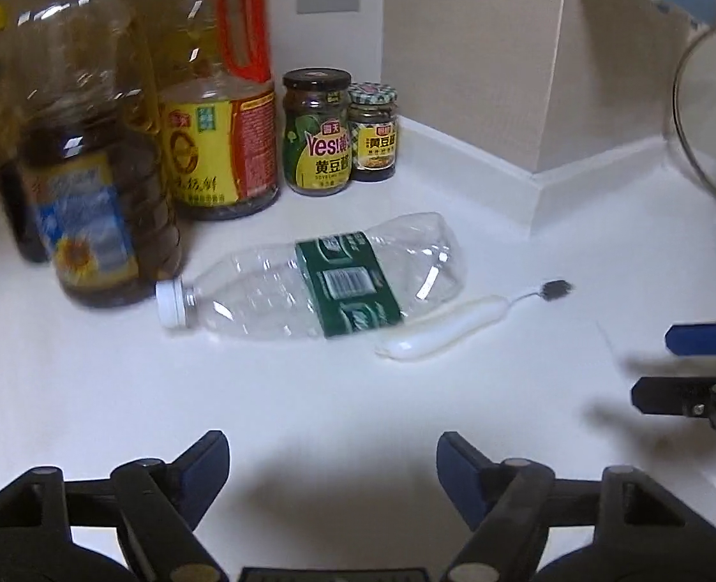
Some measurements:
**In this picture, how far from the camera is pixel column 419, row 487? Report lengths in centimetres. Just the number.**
23.4

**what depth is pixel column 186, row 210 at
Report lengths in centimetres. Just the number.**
42.9

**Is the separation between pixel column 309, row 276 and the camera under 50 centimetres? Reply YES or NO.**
YES.

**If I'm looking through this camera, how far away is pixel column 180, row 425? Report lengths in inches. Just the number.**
10.1

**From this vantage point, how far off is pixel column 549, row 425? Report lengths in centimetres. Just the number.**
26.8

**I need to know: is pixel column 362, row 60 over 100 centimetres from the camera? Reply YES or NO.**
NO.

